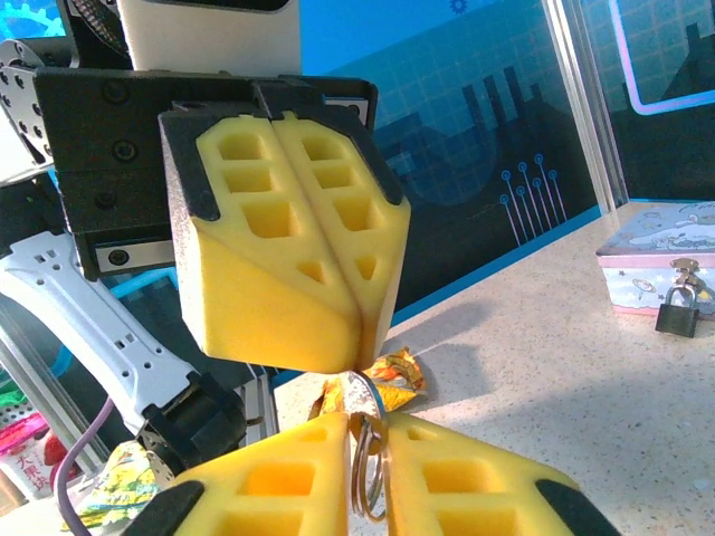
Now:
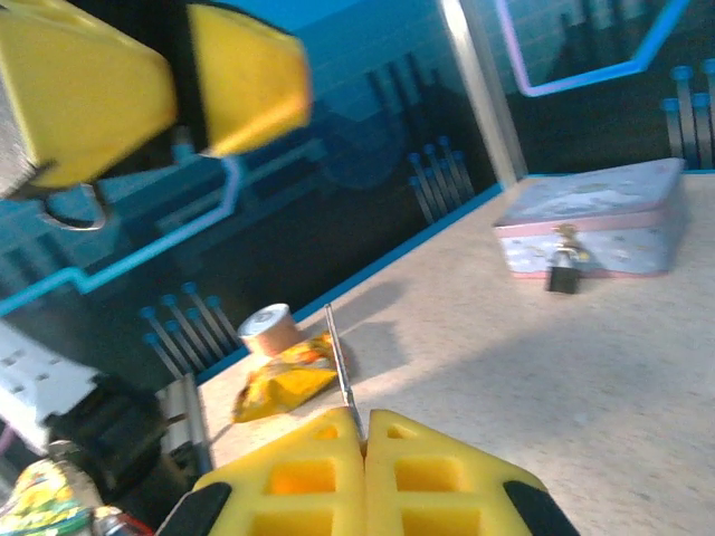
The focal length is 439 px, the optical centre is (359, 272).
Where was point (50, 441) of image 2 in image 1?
[144, 430]
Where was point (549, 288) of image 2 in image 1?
[660, 328]
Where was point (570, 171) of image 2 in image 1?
[683, 197]
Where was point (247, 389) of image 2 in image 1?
[322, 398]
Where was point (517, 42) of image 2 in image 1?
[629, 57]
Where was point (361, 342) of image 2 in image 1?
[440, 363]
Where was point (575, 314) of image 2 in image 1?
[692, 360]
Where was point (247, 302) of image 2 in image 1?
hidden
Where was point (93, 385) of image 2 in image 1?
[186, 382]
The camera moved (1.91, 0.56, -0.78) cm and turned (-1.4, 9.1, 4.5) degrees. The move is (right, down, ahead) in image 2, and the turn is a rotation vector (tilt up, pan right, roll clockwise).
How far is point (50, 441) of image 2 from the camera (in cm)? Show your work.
Match in image 1: (144, 430)
Lens distortion: small
Without the rotation = (144, 430) rotated by (1.4, -9.1, -4.5) degrees = (67, 453)
Disparity in x = 67 - 50 = 17 px
Pixels from centre = 67 - 359 = -292 px
Depth = (focal length * move right - pixels from centre * move ahead) / disparity = (439 * 1.91 - (-292) * (-0.78)) / 17 = (838.49 - 227.76) / 17 = 610.73 / 17 = 35.9 cm
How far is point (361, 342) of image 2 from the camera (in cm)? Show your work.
Match in image 1: (440, 363)
Lens distortion: small
Without the rotation = (440, 363) rotated by (1.4, -9.1, -4.5) degrees = (376, 347)
Disparity in x = 376 - 361 = 15 px
Pixels from centre = 376 - 359 = 17 px
Depth = (focal length * move right - pixels from centre * move ahead) / disparity = (439 * 1.91 - 17 * (-0.78)) / 15 = (838.49 - (-13.26)) / 15 = 851.75 / 15 = 56.8 cm
